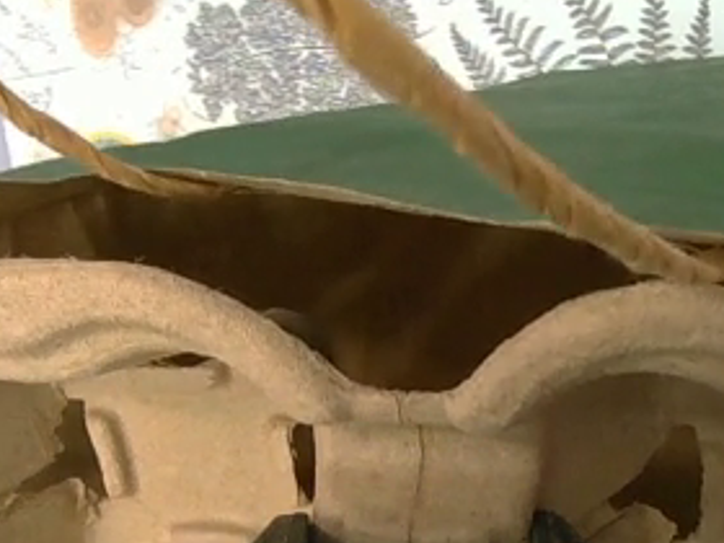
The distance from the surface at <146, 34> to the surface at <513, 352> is 48.1 centimetres.
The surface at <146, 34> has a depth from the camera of 56.8 centimetres.
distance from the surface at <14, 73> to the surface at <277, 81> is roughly 23.4 centimetres
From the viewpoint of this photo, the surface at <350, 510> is 13.6 centimetres away.
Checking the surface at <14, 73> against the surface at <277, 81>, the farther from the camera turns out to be the surface at <14, 73>.
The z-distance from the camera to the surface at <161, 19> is 55.6 centimetres.
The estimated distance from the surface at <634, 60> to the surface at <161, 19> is 27.2 centimetres.
